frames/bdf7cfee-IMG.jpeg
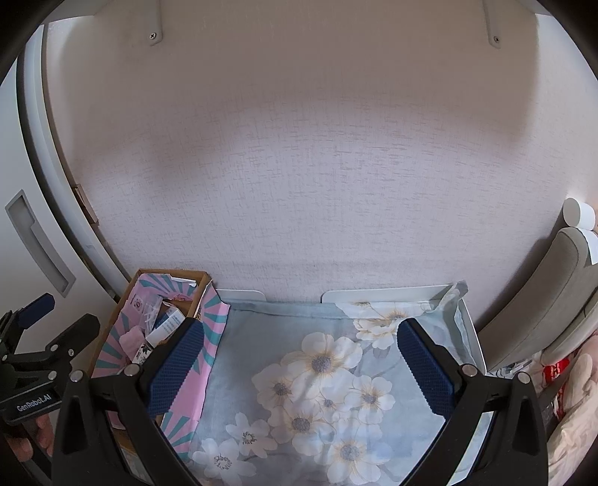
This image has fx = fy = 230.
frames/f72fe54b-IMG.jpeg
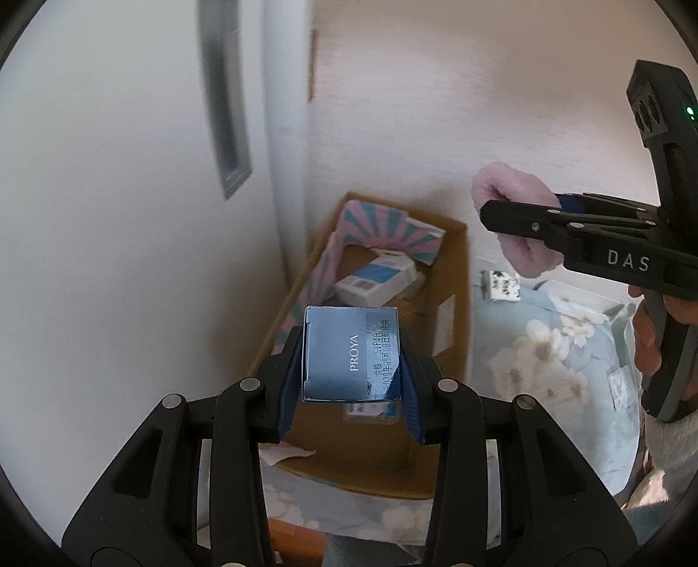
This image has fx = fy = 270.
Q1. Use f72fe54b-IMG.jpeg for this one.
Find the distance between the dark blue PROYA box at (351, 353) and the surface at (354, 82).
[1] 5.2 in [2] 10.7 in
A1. 2

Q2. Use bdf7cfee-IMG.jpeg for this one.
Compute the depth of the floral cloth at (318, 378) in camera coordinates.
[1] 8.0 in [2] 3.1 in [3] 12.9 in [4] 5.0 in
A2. 3

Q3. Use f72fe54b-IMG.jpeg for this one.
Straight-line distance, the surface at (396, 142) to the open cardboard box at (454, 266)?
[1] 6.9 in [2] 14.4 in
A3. 1

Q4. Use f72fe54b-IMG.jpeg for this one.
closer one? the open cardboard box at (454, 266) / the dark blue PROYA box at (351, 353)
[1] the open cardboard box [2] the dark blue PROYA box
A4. 2

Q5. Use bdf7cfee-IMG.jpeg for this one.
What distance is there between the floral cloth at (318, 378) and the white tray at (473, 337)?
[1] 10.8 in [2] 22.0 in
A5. 1

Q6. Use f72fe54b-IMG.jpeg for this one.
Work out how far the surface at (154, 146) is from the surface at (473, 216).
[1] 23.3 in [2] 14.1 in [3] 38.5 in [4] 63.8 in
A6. 2

